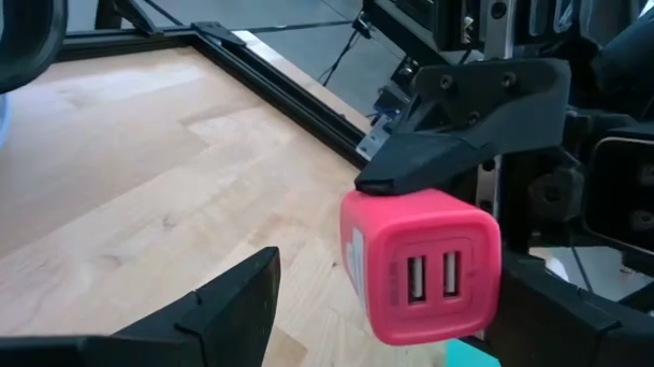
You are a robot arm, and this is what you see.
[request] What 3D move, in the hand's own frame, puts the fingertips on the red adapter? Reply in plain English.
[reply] Looks like 0.009 meters to the right, 0.019 meters up and 0.025 meters back.
